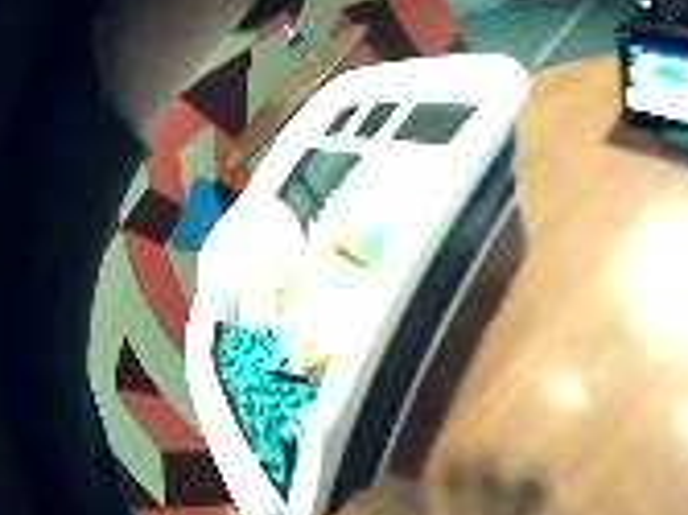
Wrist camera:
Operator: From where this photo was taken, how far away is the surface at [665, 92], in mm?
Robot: 154 mm.
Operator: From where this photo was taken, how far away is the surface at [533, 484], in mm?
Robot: 174 mm.
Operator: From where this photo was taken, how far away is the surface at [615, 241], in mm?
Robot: 191 mm.
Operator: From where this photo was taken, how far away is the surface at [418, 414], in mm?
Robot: 268 mm.
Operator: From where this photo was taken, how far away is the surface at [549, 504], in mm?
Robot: 160 mm.
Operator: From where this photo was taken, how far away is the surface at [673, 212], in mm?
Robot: 161 mm.
